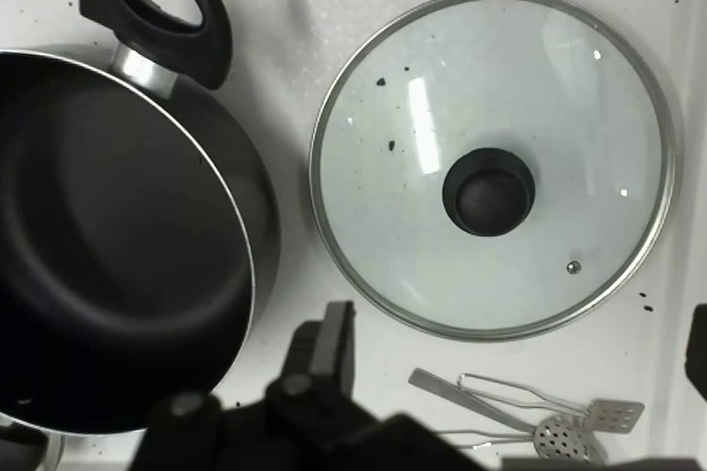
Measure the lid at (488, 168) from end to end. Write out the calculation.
Physical span ≈ 25.1 cm
Edges: (364, 293), (620, 37)
Span in pixels = √((620 - 364)² + (293 - 37)²) = 362 px
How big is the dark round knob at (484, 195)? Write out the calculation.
Physical span ≈ 6.0 cm
Edges: (456, 224), (521, 159)
Span in pixels = √((521 - 456)² + (224 - 159)²) = 92 px
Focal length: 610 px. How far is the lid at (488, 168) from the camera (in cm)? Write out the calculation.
Distance from the camera = focal length · physical span / span in pixels = 610 · 25.1 / 362 = 42.3 cm
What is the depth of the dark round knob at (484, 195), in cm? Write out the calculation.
Distance from the camera = focal length · physical span / span in pixels = 610 · 6.0 / 92 = 39.8 cm
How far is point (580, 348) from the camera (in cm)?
47.1
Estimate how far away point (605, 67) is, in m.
0.400
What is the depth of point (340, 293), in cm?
47.8
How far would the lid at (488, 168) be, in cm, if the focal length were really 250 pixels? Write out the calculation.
Distance from the camera = focal length · physical span / span in pixels = 250 · 25.1 / 362 = 17.3 cm
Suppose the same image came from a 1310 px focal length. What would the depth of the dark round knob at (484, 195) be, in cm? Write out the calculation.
Distance from the camera = focal length · physical span / span in pixels = 1310 · 6.0 / 92 = 85.4 cm
